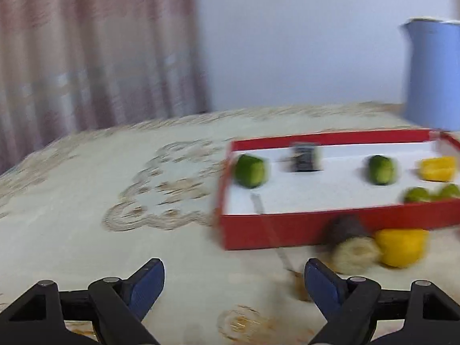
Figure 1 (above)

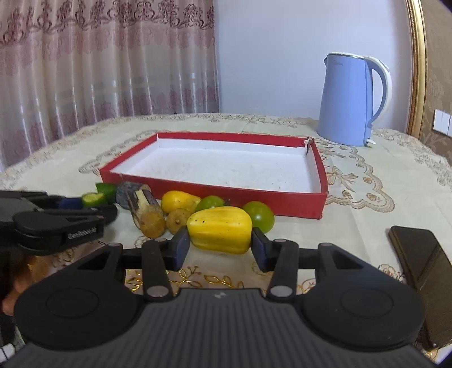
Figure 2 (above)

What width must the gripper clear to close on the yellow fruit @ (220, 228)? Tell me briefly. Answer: That'd be about 42 mm.
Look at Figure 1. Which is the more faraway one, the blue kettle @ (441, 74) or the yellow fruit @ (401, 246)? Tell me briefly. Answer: The blue kettle lies farther out.
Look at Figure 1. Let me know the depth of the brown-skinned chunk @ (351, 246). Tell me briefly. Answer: About 193 mm from the camera.
